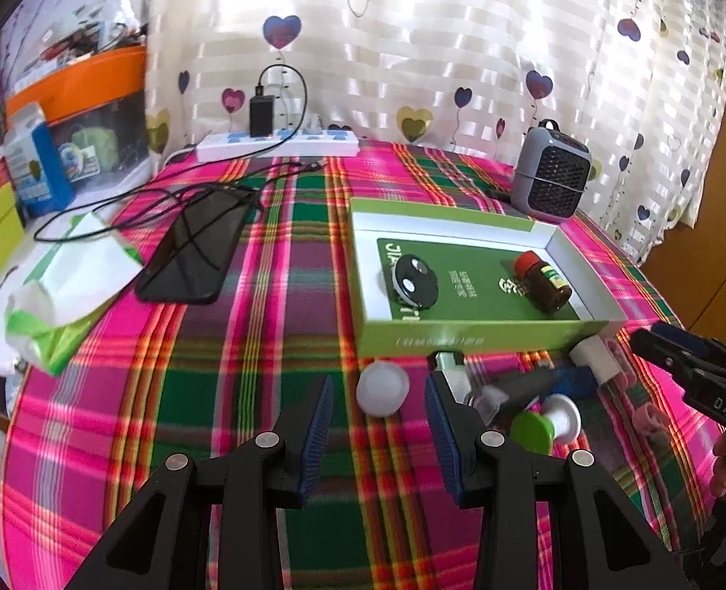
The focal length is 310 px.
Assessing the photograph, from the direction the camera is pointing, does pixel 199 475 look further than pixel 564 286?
No

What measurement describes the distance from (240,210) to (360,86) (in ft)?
1.150

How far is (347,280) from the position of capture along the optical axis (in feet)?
0.781

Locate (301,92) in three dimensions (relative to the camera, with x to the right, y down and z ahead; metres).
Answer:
(-0.111, -0.352, 0.448)

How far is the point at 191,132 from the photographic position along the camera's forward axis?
45.5cm

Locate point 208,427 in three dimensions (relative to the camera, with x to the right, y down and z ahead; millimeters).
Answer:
(-85, 71, 142)

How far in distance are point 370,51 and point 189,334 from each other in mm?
507

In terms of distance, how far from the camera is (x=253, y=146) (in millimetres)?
403

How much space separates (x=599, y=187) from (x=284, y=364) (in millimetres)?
868

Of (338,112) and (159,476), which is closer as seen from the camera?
(159,476)

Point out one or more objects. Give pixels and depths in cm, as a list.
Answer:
- counter (236,361): 17.5 cm
- white round cap (383,387): 15.5 cm
- green-and-white spool (544,424): 13.0 cm

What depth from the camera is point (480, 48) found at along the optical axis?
0.402m

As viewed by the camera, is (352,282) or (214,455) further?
(352,282)

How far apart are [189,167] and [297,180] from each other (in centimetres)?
18.8

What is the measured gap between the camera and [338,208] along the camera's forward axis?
1.041 feet

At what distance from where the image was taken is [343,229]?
28.8cm

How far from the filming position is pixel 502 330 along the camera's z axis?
0.589ft

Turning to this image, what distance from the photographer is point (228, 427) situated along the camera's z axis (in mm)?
144
